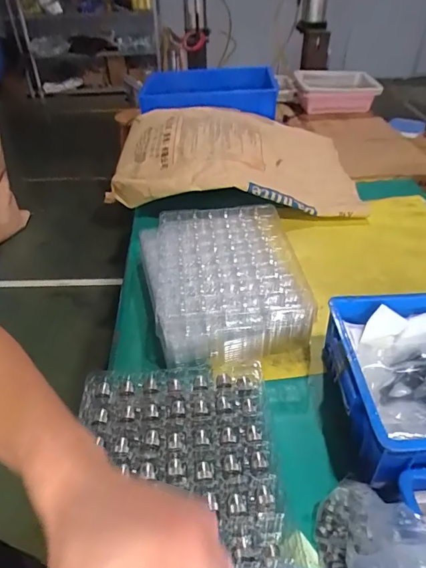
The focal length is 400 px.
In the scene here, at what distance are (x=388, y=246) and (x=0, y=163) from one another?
220.9 cm

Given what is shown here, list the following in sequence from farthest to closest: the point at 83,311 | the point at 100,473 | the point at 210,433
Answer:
1. the point at 83,311
2. the point at 210,433
3. the point at 100,473

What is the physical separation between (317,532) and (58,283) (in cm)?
176.7

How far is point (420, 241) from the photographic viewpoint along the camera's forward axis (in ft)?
3.121

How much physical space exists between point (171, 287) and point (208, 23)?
67.33 inches

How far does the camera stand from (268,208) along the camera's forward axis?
87.6 cm

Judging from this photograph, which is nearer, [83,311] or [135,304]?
[135,304]

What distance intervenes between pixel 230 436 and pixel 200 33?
184.7 cm

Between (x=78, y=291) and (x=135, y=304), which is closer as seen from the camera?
(x=135, y=304)

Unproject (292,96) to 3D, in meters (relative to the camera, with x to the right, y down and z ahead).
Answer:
(0.339, -0.803, 1.709)

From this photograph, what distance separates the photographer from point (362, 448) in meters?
0.508

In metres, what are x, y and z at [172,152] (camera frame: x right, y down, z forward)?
(-0.108, -0.350, 1.065)

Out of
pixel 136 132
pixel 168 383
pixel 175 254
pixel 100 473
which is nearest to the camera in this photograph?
pixel 100 473

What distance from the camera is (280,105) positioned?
1.788 m

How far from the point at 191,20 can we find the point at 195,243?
59.26 inches

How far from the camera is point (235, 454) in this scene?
502mm

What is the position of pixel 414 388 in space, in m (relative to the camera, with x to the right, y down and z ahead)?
(0.288, 0.149, 0.569)

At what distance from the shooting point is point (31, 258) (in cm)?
232.1

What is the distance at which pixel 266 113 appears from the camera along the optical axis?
4.386ft

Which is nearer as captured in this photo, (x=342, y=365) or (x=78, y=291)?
(x=342, y=365)

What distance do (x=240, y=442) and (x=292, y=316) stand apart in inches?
8.76

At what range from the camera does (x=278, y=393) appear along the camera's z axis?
0.642 meters

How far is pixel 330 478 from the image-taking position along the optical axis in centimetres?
53.1
